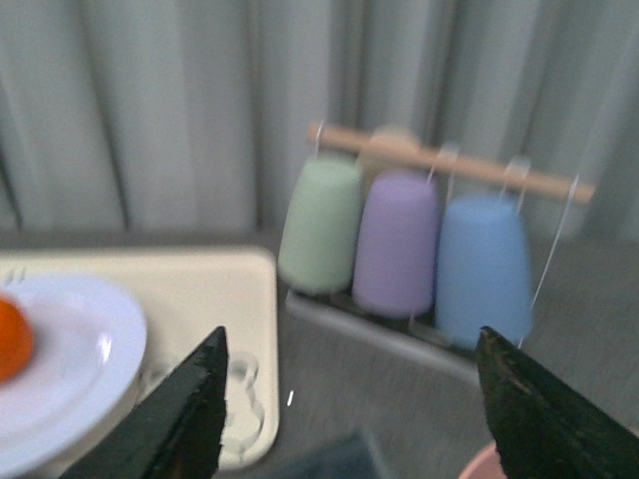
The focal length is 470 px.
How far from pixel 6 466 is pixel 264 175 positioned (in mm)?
416

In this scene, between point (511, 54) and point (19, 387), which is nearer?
point (19, 387)

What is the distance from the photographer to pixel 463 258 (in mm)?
373

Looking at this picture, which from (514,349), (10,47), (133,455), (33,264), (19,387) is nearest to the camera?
(133,455)

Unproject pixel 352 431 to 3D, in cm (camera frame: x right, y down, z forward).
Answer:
(2.6, 15.6, 38.5)

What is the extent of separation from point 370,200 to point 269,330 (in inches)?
6.77

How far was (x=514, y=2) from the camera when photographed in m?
0.50

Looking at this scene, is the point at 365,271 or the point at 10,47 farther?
the point at 10,47

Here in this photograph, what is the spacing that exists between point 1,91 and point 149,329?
329 millimetres

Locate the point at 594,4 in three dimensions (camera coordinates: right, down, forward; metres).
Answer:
(0.302, -0.259, 0.518)

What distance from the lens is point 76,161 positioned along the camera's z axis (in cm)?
56.3

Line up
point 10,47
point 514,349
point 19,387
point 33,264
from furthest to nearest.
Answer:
point 33,264
point 10,47
point 19,387
point 514,349

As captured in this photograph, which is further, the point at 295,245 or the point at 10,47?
the point at 10,47

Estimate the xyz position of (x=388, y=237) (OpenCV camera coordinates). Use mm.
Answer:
(57, -2, 396)

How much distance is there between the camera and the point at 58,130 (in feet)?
1.76

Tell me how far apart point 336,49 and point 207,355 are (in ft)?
1.63

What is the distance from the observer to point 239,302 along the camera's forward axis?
51.2cm

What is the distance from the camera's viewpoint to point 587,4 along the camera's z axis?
52.0 cm

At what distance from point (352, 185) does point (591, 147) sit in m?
0.35

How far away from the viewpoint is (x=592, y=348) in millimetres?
472

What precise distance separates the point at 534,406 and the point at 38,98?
1.926 feet

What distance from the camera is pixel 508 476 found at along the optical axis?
0.09m

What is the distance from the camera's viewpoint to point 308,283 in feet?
1.47
